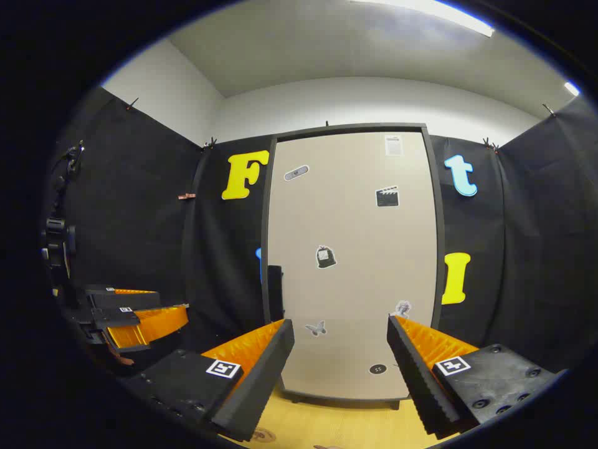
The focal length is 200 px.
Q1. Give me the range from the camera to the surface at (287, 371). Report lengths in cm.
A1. 38.5 cm

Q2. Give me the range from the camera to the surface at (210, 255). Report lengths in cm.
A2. 97.4 cm

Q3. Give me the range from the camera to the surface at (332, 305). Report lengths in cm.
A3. 37.1 cm

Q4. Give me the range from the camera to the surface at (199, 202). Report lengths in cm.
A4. 103.9 cm

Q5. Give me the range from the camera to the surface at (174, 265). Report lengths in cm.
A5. 89.6 cm

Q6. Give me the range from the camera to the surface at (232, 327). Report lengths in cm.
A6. 89.6 cm

